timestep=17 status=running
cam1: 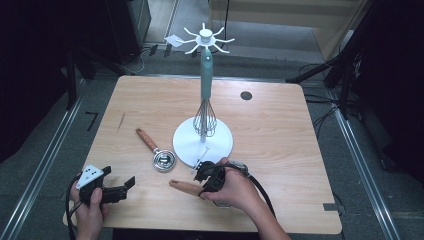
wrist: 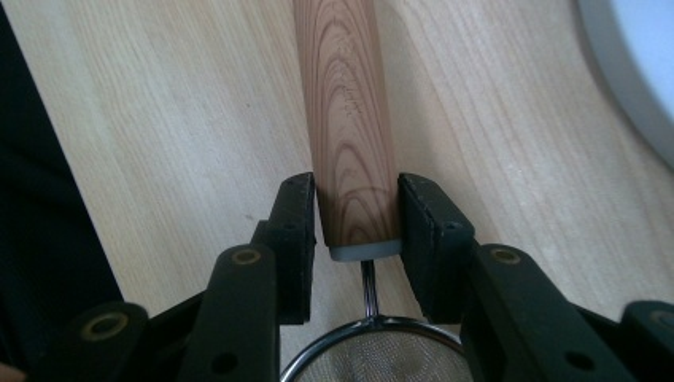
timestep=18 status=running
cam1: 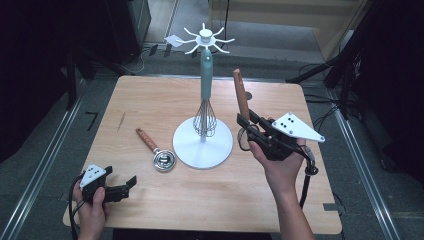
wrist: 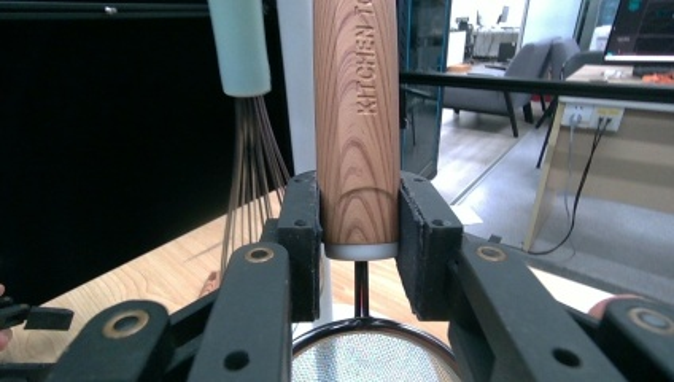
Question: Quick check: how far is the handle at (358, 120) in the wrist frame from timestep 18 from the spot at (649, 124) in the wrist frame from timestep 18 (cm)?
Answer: Approximately 149.6 centimeters.

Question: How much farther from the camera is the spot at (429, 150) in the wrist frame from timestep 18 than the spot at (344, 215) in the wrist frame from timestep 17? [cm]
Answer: 213.8 centimeters.

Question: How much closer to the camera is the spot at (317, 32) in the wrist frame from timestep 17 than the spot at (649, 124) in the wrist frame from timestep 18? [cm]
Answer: 106.7 centimeters.

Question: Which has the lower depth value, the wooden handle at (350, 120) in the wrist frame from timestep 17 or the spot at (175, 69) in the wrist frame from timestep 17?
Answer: The wooden handle at (350, 120) in the wrist frame from timestep 17.

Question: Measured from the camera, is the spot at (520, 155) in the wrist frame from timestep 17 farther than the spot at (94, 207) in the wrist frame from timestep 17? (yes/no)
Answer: No.

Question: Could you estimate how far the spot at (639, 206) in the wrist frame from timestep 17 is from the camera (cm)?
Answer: Approximately 9.7 centimeters.

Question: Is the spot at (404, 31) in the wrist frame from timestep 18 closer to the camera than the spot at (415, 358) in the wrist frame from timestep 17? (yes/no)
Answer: No.

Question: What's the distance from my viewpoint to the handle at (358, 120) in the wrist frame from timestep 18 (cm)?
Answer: Approximately 9.4 centimeters.

